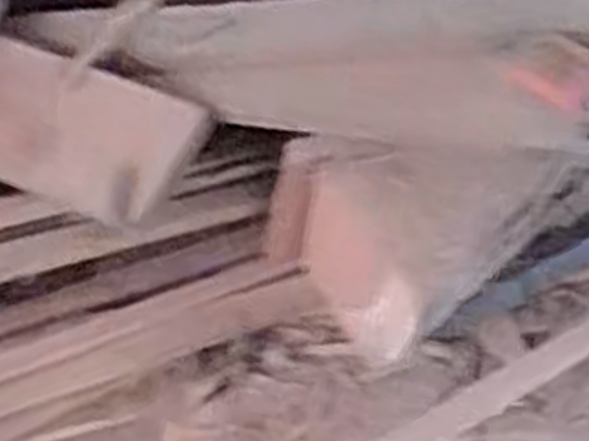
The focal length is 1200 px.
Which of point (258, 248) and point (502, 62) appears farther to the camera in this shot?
point (258, 248)

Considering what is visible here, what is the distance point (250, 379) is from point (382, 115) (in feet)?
1.355

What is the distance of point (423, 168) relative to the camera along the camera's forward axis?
4.747 feet

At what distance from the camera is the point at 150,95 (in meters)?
1.554

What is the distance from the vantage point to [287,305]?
1.651m

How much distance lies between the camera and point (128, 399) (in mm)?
1668

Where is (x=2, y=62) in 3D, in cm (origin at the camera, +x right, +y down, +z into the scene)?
(-37.9, -20.4, 158.1)

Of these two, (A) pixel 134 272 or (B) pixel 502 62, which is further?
(A) pixel 134 272

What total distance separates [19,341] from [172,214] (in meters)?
0.280

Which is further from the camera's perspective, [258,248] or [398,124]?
[258,248]

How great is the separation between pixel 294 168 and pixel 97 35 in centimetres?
34.0

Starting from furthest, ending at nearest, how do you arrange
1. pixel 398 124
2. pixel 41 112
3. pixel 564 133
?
pixel 41 112, pixel 398 124, pixel 564 133

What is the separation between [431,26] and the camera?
1541mm

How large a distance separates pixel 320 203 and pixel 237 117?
15.2cm

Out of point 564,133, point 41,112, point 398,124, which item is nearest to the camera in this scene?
point 564,133

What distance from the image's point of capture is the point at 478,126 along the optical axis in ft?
4.532

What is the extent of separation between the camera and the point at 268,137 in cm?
154.5

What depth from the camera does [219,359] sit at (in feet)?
5.340

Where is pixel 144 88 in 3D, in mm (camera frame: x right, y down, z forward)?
(-192, -169, 1556)

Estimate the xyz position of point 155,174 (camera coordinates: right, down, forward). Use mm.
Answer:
(-178, -59, 1548)

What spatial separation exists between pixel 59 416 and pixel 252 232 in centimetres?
37.1

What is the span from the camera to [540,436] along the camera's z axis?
160.8 cm

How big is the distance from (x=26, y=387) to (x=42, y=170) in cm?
30.5
